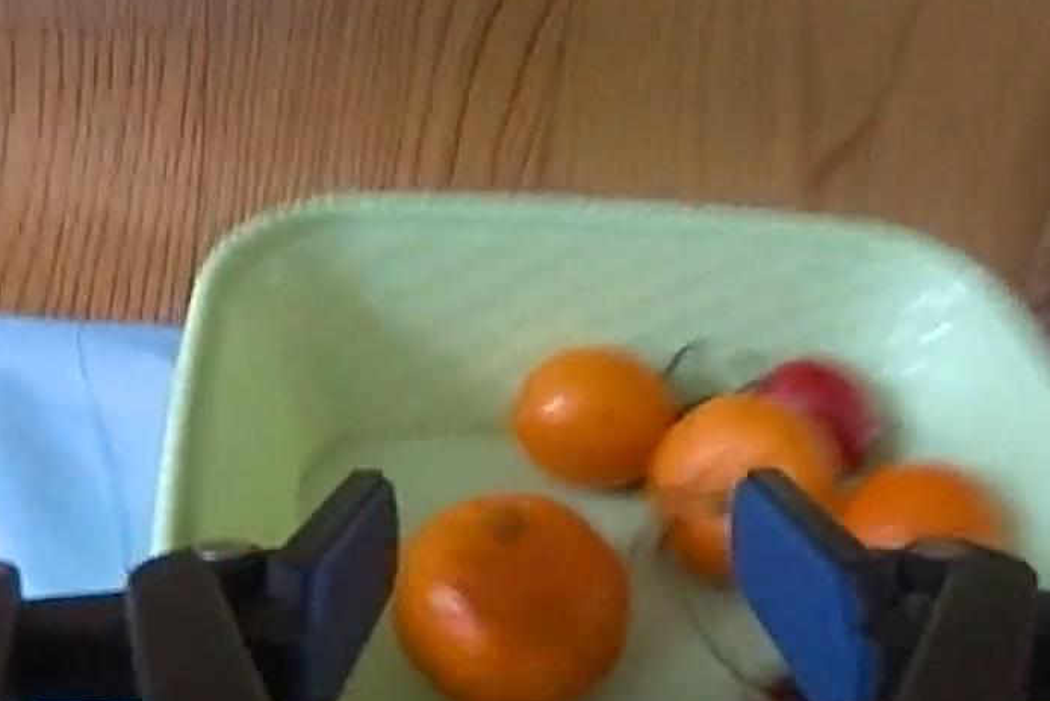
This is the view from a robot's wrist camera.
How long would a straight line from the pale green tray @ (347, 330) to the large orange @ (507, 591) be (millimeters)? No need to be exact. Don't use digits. Seventy-three millimetres.
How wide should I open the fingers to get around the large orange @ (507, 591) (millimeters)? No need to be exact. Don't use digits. Forty-one millimetres.
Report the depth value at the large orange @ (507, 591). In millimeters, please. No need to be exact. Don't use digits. One hundred eighty millimetres.
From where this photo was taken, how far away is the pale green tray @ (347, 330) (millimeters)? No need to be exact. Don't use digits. Two hundred thirty millimetres.
